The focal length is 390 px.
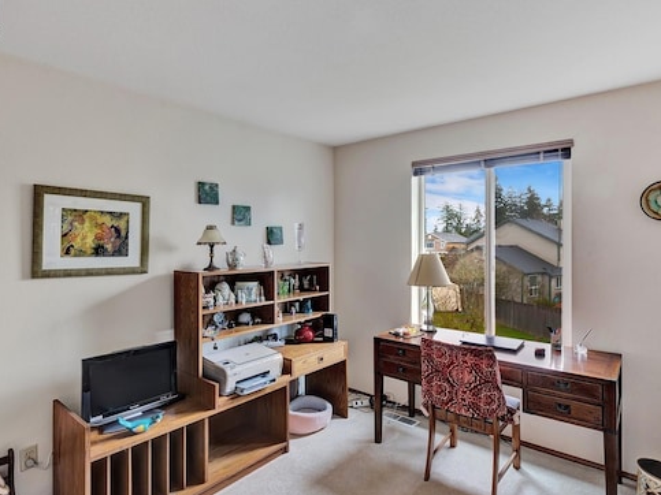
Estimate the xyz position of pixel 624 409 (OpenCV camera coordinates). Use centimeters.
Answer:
(188, 103, 239)

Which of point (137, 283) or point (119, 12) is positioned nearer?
point (119, 12)

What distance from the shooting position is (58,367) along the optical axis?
7.29 ft

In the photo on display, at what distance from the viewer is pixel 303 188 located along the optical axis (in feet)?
12.1

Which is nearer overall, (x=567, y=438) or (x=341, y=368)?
(x=567, y=438)

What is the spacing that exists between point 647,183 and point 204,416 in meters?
3.06

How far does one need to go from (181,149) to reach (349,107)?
1228 mm

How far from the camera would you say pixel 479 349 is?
7.02 ft

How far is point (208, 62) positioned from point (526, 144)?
7.24ft

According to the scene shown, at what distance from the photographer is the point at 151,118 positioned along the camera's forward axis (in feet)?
8.54

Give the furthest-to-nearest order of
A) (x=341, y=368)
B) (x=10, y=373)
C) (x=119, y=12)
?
1. (x=341, y=368)
2. (x=10, y=373)
3. (x=119, y=12)

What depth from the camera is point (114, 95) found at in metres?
2.44

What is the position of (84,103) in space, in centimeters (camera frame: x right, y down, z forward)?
(-143, -84, 231)

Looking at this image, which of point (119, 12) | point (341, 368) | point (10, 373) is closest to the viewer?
point (119, 12)

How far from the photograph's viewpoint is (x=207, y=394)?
95.6 inches

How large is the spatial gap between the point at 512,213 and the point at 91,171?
115 inches

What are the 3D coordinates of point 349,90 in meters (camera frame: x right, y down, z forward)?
(0.13, -1.00, 2.47)

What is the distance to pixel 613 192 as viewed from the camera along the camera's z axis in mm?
2448

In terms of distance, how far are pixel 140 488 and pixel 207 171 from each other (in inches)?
81.1

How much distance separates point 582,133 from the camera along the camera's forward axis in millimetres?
2553

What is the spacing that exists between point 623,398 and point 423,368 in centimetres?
130

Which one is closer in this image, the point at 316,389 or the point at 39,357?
the point at 39,357

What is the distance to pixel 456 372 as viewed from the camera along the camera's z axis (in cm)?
227
